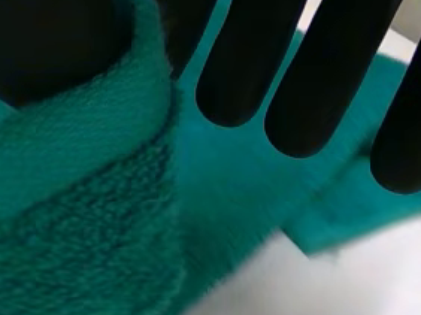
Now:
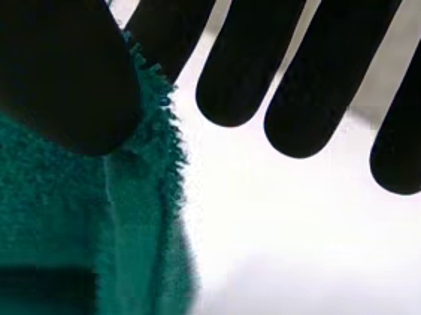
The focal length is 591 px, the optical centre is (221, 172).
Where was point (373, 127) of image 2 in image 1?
out of view
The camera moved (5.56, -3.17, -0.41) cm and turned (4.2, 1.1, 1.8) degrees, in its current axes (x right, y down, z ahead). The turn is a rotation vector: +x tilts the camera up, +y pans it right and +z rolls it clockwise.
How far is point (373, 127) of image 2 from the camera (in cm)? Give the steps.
Same point in image 1: out of view, so can't triangulate
Depth by eye ~ 60.9 cm
